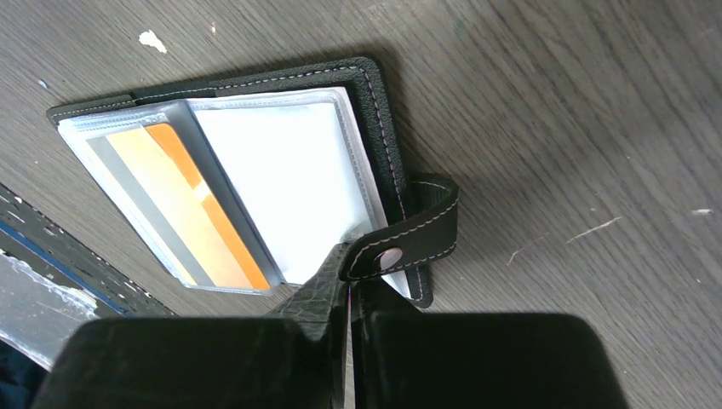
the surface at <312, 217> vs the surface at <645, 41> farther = The surface at <312, 217>
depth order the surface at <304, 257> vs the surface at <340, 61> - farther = The surface at <304, 257>
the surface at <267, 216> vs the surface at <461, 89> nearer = The surface at <461, 89>
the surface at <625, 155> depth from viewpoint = 9.3 centimetres
